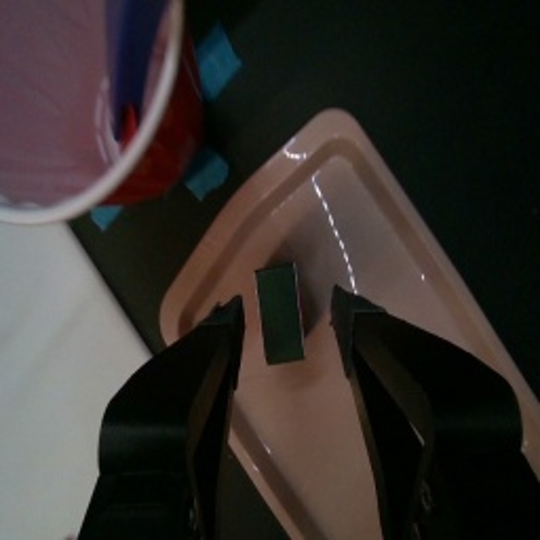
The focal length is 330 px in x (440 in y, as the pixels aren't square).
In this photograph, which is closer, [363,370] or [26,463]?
[363,370]

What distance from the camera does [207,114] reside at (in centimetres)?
19.5

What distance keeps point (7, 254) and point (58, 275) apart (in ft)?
0.11

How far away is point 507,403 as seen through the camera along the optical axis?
0.07 metres

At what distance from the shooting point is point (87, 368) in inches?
8.02

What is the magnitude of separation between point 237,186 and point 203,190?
0.067 feet

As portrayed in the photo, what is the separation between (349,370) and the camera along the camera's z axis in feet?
0.41

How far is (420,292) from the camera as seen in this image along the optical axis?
0.632 ft

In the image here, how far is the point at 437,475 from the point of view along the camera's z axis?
2.75 inches

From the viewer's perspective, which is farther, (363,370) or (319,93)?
(319,93)

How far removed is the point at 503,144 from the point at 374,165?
3.03 inches

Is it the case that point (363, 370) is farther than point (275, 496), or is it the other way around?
point (275, 496)

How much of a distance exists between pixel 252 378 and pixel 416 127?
147 mm

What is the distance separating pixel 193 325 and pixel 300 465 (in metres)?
0.09

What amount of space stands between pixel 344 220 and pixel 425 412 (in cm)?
12.9

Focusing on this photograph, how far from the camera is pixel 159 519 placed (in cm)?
6.5

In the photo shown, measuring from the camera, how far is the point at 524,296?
0.626ft

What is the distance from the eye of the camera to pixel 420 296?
19.3cm

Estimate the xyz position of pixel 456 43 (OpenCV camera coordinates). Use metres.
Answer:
(0.106, -0.098, 0.187)

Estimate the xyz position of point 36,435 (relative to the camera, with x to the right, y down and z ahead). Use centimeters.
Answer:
(-14.9, 7.8, 20.7)

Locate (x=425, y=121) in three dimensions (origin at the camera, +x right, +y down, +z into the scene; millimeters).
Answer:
(88, -65, 190)
